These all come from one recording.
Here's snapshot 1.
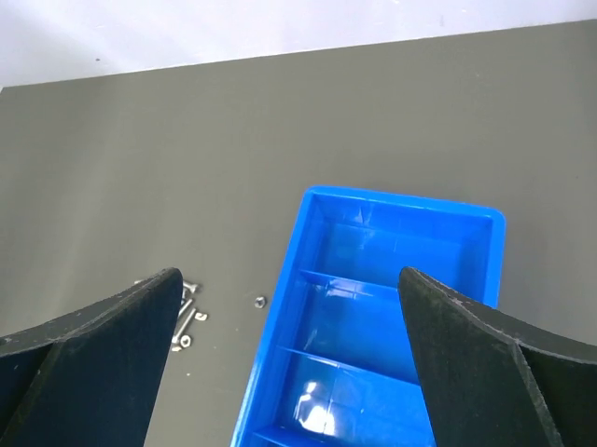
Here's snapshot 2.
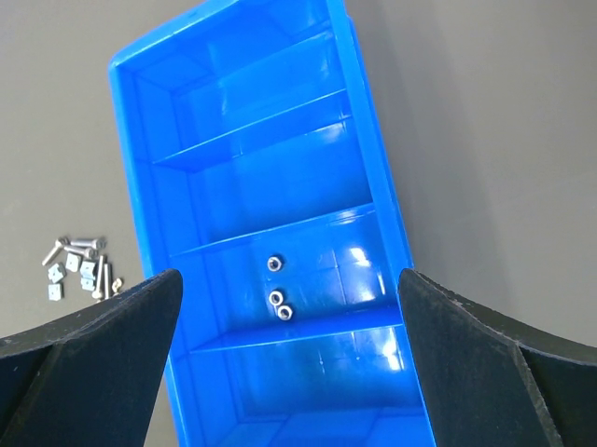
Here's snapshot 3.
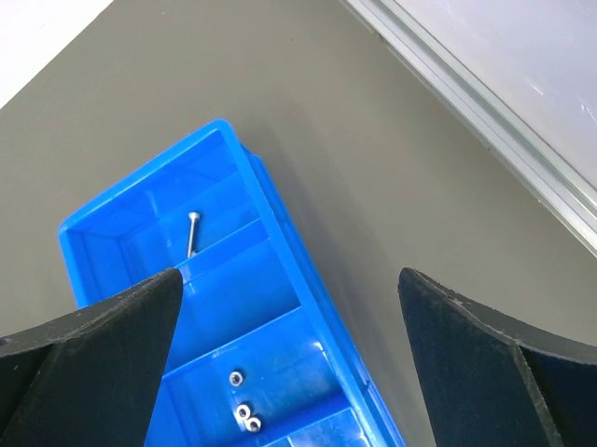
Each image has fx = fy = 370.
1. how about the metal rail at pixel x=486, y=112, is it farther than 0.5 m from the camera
no
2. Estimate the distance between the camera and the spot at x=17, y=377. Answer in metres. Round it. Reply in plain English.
The spot at x=17, y=377 has a depth from the camera of 0.06 m.
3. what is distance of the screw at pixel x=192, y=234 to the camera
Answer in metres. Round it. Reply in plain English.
The screw at pixel x=192, y=234 is at a depth of 0.39 m.
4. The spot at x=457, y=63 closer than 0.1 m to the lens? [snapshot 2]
no
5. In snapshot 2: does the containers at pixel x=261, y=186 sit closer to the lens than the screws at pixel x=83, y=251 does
yes
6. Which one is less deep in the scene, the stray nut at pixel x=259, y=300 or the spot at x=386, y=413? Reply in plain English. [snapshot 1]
Checking the stray nut at pixel x=259, y=300 against the spot at x=386, y=413, the one with less depth is the spot at x=386, y=413.
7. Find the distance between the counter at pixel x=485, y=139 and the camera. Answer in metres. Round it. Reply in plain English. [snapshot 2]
The counter at pixel x=485, y=139 sits 0.27 m from the camera.
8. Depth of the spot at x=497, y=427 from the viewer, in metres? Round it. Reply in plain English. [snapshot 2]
Measured from the camera, the spot at x=497, y=427 is 0.08 m away.
